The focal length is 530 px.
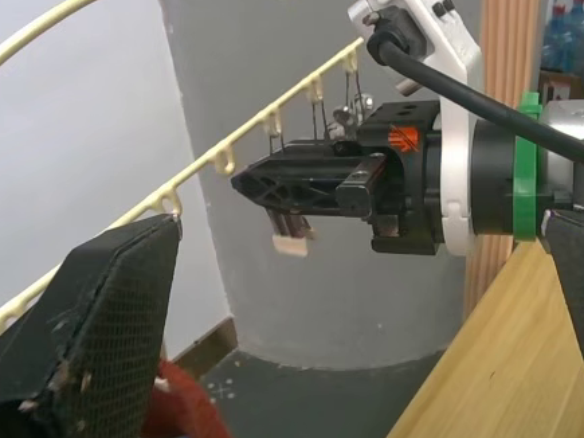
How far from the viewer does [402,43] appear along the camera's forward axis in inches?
6.97

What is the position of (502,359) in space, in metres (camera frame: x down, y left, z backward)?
(0.116, -0.174, -0.430)

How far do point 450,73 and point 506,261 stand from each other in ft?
1.30

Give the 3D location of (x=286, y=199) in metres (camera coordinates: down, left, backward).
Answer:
(-0.009, 0.002, -0.226)

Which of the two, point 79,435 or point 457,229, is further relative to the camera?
point 457,229

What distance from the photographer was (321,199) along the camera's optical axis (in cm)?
21.6

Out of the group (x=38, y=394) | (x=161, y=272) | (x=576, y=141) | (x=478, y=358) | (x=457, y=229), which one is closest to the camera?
(x=38, y=394)

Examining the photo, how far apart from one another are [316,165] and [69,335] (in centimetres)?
16.0

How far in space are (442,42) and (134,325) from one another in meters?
0.15

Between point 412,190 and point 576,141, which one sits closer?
point 576,141

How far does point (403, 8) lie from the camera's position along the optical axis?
18.1cm

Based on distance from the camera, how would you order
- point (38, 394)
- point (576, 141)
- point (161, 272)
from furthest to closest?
point (576, 141), point (161, 272), point (38, 394)

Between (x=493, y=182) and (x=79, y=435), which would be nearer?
(x=79, y=435)

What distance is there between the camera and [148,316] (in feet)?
0.28

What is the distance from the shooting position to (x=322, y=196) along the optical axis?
214 mm

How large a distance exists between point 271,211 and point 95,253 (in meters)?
0.16

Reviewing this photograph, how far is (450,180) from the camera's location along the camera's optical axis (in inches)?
7.60

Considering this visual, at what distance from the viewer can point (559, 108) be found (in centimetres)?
19.0

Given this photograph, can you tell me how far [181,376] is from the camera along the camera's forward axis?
191 mm

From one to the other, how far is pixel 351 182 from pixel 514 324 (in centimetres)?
33.4

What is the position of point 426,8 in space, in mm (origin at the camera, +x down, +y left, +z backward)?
(-75, -48, -179)

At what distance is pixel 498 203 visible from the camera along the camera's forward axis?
7.43 inches

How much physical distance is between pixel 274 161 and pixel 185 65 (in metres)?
0.81
